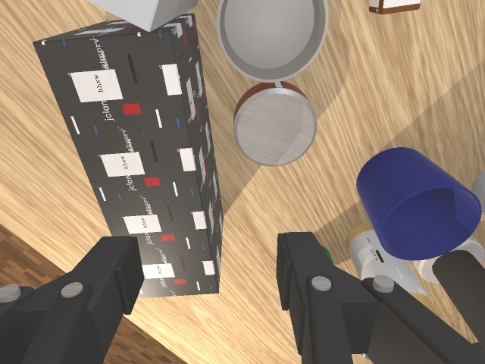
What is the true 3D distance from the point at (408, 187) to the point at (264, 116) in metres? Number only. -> 0.153
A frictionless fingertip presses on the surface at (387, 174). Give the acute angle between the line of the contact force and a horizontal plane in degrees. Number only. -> 4
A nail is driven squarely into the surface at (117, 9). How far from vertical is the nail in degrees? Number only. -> 1
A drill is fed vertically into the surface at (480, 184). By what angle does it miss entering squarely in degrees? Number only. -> 80
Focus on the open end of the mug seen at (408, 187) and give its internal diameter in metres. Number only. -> 0.093
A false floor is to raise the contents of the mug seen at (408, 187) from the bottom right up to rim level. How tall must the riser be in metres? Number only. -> 0.087
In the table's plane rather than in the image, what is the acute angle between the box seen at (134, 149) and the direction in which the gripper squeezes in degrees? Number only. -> 86
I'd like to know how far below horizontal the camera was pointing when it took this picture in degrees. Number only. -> 57
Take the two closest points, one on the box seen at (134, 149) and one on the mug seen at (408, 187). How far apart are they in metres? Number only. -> 0.165
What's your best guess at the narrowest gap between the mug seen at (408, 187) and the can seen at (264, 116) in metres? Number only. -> 0.083
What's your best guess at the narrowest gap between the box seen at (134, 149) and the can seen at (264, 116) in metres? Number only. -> 0.026
